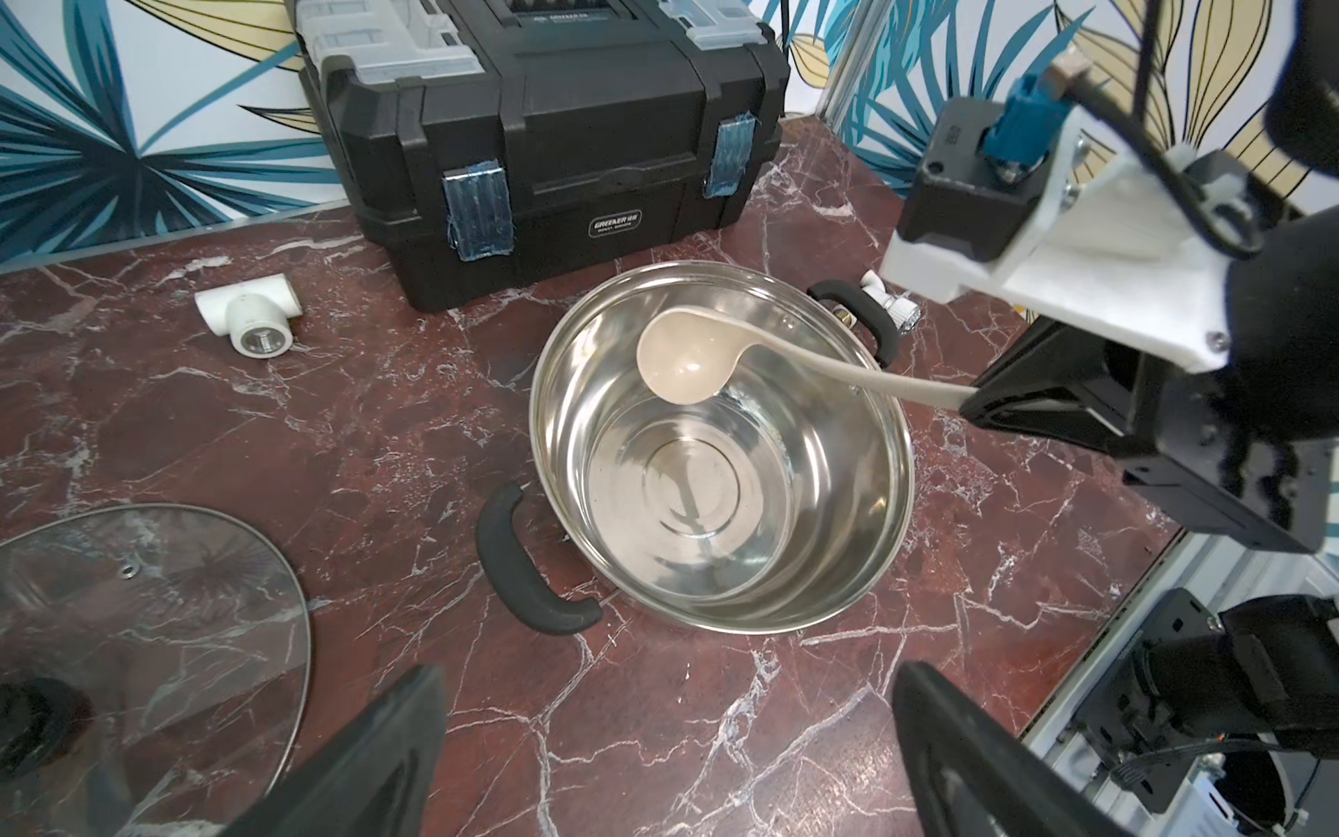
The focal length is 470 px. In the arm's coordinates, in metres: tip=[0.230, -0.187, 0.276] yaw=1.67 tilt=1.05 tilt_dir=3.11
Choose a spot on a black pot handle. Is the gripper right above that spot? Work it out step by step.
Black pot handle: pixel (560, 617)
Going straight down, the gripper lands at: (581, 721)
Error right in the image ≈ -0.022 m
Error up in the image ≈ 0.037 m
Image right, in the arm's axes = (cos(yaw), sin(yaw)) = (cos(1.67), sin(1.67)) = (-0.099, 0.995)
Image up, in the arm's axes = (-sin(yaw), cos(yaw)) = (-0.995, -0.099)
Move = error right × image right + error up × image up = -0.022 × (-0.099, 0.995) + 0.037 × (-0.995, -0.099) = (-0.035, -0.026) m
New position = tip + move = (0.230, -0.187) + (-0.035, -0.026) = (0.195, -0.213) m
Distance to move = √((-0.035)² + (-0.026)²) = 0.044 m
Lined up (within 0.02 m)? 0.044 ≥ 0.02, so no
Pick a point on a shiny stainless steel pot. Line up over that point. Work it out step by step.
Shiny stainless steel pot: pixel (732, 503)
Going straight down, the gripper lands at: (581, 721)
Error right in the image ≈ 0.115 m
Error up in the image ≈ 0.153 m
Image right, in the arm's axes = (cos(yaw), sin(yaw)) = (cos(1.67), sin(1.67)) = (-0.099, 0.995)
Image up, in the arm's axes = (-sin(yaw), cos(yaw)) = (-0.995, -0.099)
Move = error right × image right + error up × image up = 0.115 × (-0.099, 0.995) + 0.153 × (-0.995, -0.099) = (-0.164, 0.099) m
New position = tip + move = (0.230, -0.187) + (-0.164, 0.099) = (0.066, -0.088) m
Distance to move = √((-0.164)² + 0.099²) = 0.192 m
Lined up before the move (within 0.02 m)? 0.192 ≥ 0.02, so no
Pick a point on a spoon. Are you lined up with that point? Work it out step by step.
Spoon: pixel (694, 341)
Going straight down, the gripper lands at: (581, 721)
Error right in the image ≈ 0.058 m
Error up in the image ≈ 0.237 m
Image right, in the arm's axes = (cos(yaw), sin(yaw)) = (cos(1.67), sin(1.67)) = (-0.099, 0.995)
Image up, in the arm's axes = (-sin(yaw), cos(yaw)) = (-0.995, -0.099)
Move = error right × image right + error up × image up = 0.058 × (-0.099, 0.995) + 0.237 × (-0.995, -0.099) = (-0.242, 0.034) m
New position = tip + move = (0.230, -0.187) + (-0.242, 0.034) = (-0.012, -0.153) m
Distance to move = √((-0.242)² + 0.034²) = 0.244 m
Lined up (within 0.02 m)? 0.244 ≥ 0.02, so no
